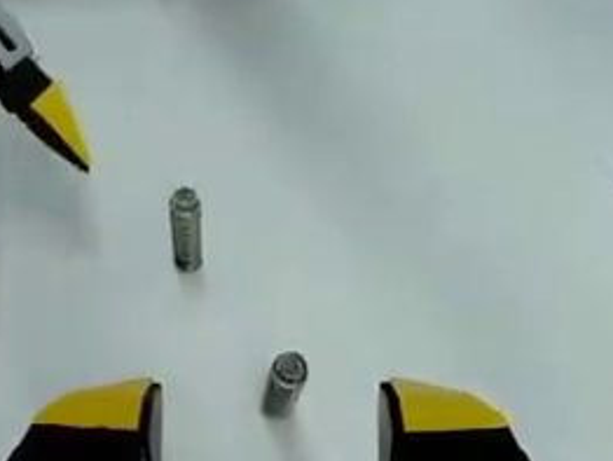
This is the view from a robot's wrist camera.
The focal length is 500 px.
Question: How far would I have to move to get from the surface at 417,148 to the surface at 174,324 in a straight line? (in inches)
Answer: 8.8 in

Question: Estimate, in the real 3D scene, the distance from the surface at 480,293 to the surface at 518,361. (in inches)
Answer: 2.0 in

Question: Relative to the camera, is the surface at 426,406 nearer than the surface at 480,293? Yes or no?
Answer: yes

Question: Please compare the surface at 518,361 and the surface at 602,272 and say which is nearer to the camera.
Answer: the surface at 518,361

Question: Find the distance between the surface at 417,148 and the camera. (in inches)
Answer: 14.6 in

